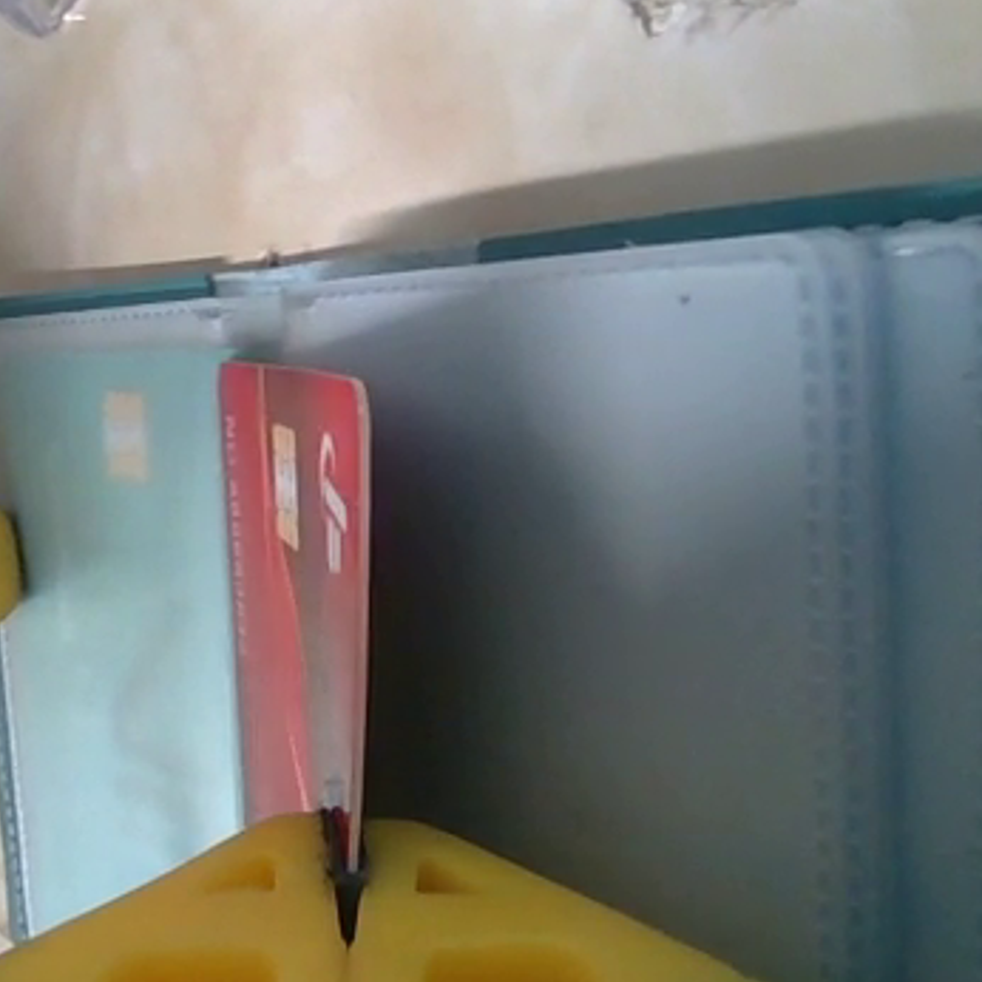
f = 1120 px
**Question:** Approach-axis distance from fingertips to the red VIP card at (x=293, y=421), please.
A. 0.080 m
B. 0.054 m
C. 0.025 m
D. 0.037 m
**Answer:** C

